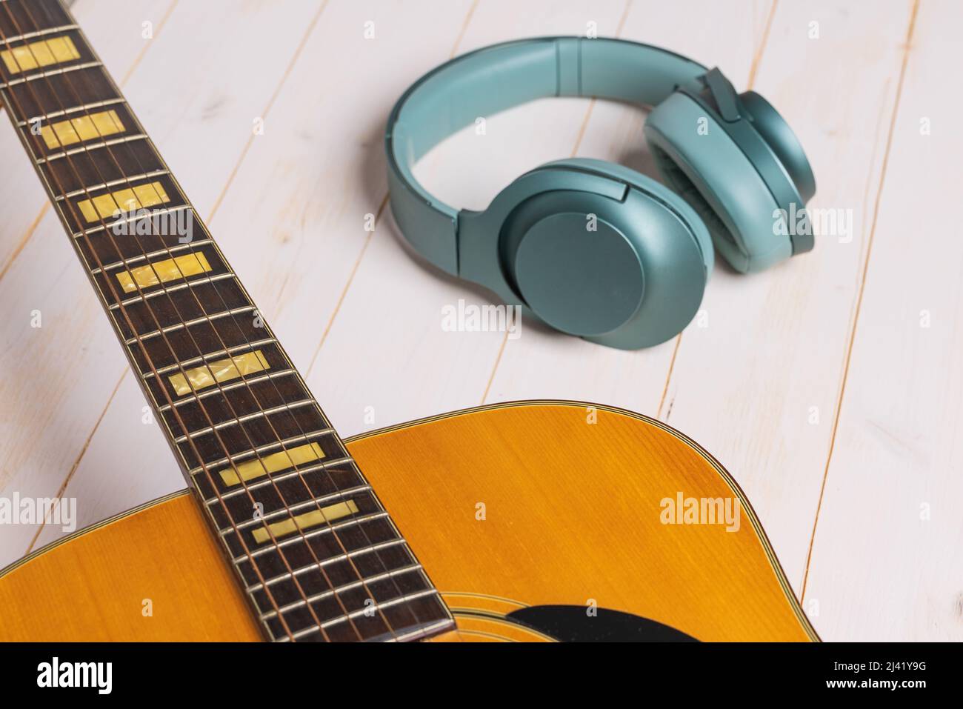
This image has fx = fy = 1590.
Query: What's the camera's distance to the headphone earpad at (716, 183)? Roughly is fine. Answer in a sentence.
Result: The image puts the headphone earpad at (716, 183) at a depth of 613mm.
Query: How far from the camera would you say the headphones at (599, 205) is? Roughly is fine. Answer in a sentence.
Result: Relative to the camera, the headphones at (599, 205) sit at a depth of 584mm.
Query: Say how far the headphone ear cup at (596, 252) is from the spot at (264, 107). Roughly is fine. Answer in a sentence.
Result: Measured in 3D, the distance from the headphone ear cup at (596, 252) to the spot at (264, 107) is 222mm.
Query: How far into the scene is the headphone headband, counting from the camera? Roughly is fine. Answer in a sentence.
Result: Seen from the camera, the headphone headband lies at a depth of 705mm.
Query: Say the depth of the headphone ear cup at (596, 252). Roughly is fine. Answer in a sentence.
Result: From where the picture was taken, the headphone ear cup at (596, 252) is about 591mm away.
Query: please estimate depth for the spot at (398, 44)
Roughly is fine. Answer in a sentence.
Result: By my estimate, the spot at (398, 44) is 770mm from the camera.
